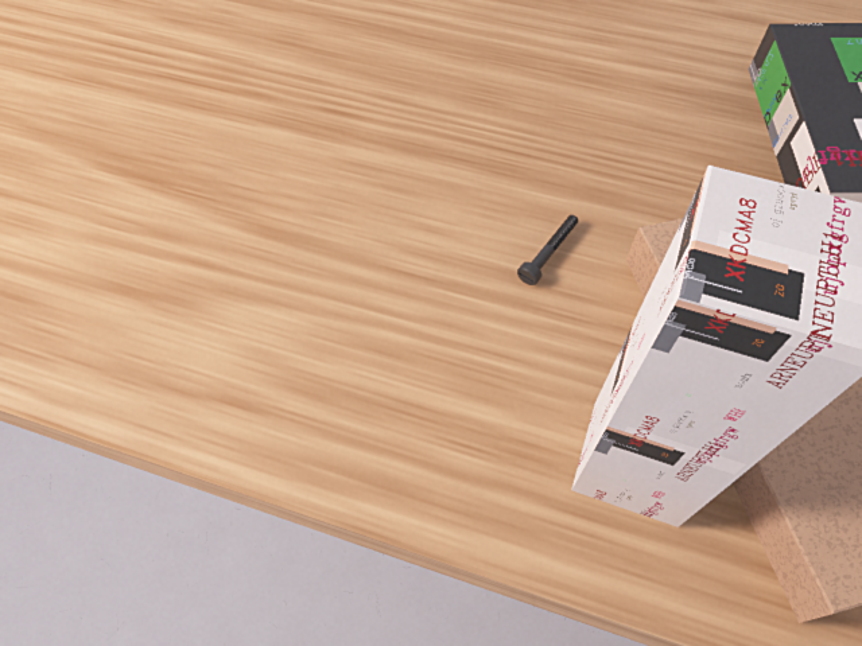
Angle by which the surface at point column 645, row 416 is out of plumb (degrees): 0
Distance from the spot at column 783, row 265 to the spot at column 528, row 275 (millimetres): 175
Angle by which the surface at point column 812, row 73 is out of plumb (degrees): 90
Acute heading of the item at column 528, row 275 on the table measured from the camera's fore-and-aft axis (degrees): 39
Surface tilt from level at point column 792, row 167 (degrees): 90
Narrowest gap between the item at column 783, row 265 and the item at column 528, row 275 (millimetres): 64
